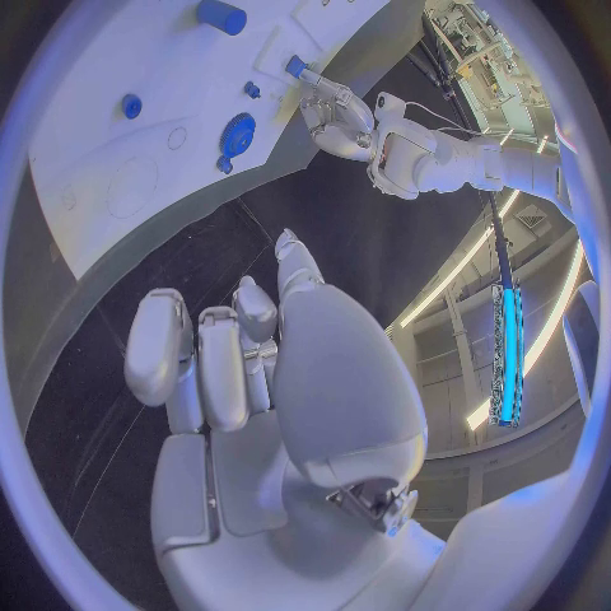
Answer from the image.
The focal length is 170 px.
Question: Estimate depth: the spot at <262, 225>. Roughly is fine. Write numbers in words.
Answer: eighty-nine centimetres

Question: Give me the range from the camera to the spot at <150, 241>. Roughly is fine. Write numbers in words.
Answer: twenty centimetres

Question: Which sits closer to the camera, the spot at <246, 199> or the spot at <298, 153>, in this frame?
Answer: the spot at <298, 153>

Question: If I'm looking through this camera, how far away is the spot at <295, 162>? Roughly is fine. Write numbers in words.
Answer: fifty-five centimetres

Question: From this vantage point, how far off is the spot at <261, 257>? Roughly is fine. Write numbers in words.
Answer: eighty-eight centimetres

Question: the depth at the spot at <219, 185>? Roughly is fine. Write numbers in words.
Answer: twenty-eight centimetres

